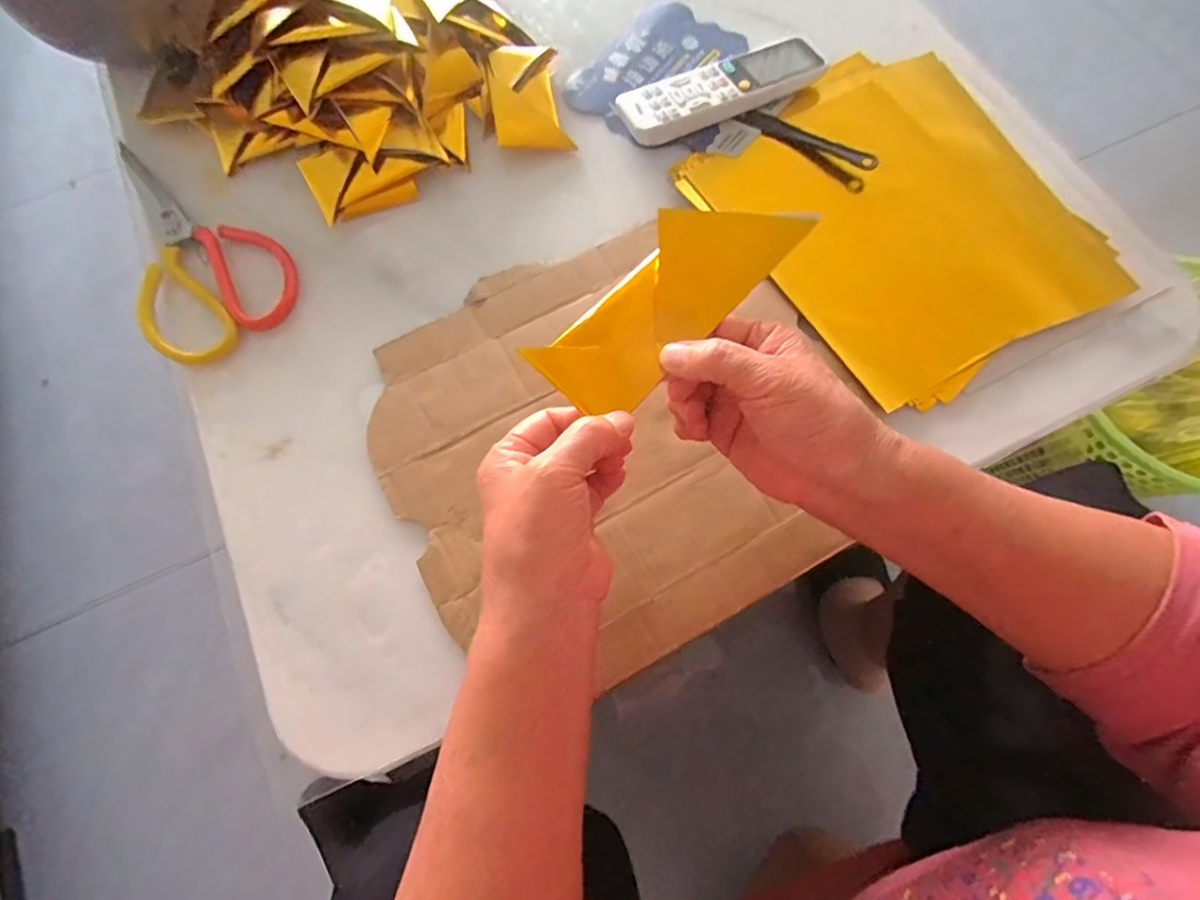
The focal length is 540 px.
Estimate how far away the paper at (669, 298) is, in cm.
28.4
